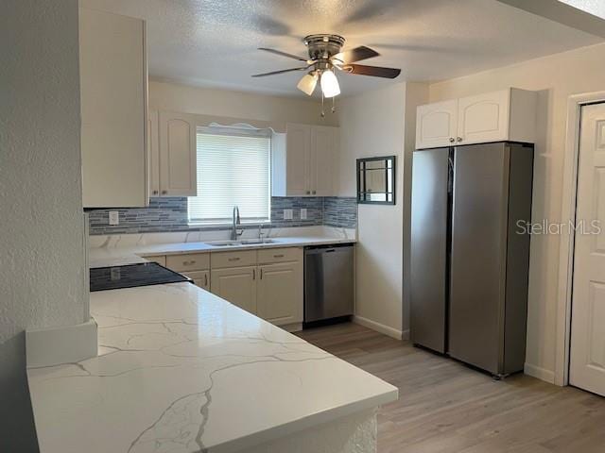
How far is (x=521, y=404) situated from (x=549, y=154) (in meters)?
1.73

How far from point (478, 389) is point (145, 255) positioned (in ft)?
8.75

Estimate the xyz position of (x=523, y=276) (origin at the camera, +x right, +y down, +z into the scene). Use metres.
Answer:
(1.63, 0.37, 3.47)

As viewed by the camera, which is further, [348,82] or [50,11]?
[348,82]

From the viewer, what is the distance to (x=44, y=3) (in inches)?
48.7

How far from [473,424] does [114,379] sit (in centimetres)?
232

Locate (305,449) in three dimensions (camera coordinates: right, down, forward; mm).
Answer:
(7, 492, 1033)

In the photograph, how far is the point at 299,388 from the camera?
1126mm

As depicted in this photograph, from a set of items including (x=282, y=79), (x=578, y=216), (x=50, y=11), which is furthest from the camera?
(x=282, y=79)

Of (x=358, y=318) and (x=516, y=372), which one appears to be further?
(x=358, y=318)

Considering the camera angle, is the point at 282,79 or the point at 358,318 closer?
the point at 282,79

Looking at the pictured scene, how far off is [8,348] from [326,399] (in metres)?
0.86

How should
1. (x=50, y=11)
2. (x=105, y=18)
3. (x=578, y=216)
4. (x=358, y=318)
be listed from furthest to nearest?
(x=358, y=318), (x=578, y=216), (x=105, y=18), (x=50, y=11)

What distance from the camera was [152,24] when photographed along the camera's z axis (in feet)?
8.73

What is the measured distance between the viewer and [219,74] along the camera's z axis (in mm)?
3855

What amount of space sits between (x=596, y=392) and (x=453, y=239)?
138 cm

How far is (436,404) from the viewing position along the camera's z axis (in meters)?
3.03

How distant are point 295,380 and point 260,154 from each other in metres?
3.99

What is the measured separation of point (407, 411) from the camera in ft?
9.64

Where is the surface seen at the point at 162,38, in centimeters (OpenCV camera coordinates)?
(-88, -118, 293)

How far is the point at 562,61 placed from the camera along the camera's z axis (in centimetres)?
323

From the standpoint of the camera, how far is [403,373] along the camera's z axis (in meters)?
3.56

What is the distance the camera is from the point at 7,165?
1.22m
